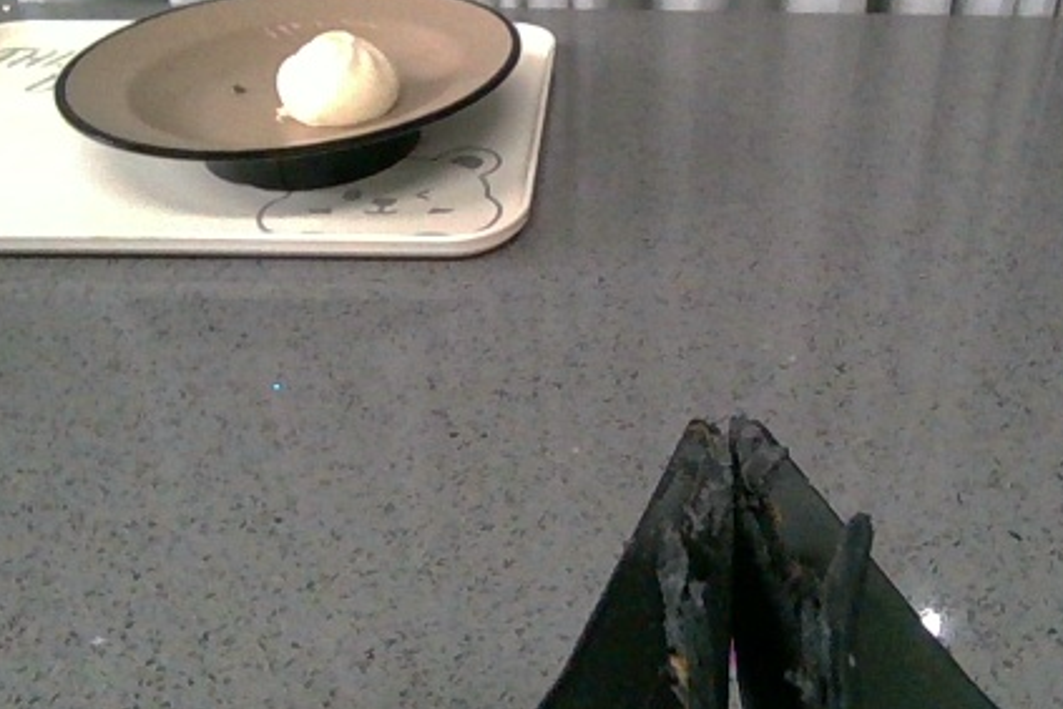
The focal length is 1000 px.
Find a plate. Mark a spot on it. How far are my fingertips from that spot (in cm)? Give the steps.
Where the fingertips would meet: at (697, 445), depth ≈ 10.0 cm
Plate: at (179, 84), depth ≈ 51.8 cm
Ahead = object depth - fingertip depth = 51.8 - 10.0 = 41.8 cm
Right of the fingertips ≈ -23.6 cm
Down from the fingertips ≈ -9.3 cm
Total distance = √(ahead² + right² + down²) = √(41.8² + (-23.6)² + (-9.3)²) = 48.9 cm
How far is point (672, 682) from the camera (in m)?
0.07
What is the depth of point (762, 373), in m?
0.37
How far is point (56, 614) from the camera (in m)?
0.28
